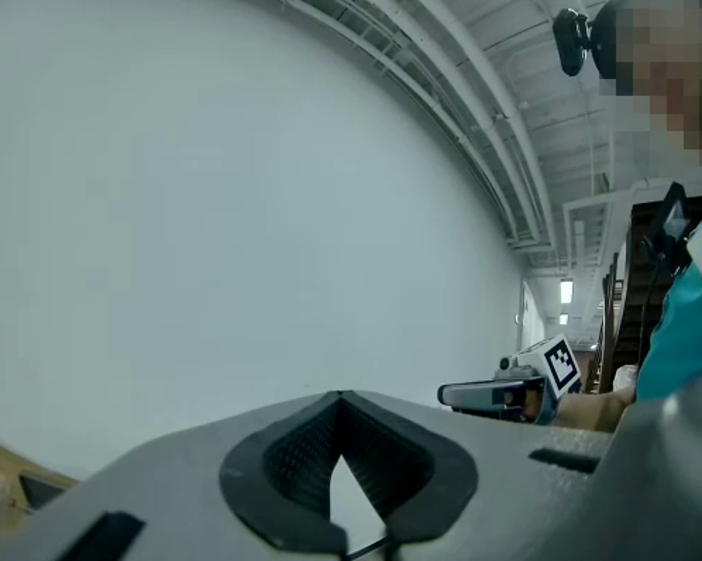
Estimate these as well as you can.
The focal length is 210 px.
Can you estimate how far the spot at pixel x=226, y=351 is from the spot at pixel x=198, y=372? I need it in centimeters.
8.7

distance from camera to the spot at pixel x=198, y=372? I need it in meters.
0.414

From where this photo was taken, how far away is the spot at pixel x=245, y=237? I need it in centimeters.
51.6

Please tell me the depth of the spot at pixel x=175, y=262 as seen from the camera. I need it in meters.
0.406

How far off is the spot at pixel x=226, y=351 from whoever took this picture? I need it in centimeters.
46.2

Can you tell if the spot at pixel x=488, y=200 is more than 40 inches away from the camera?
yes

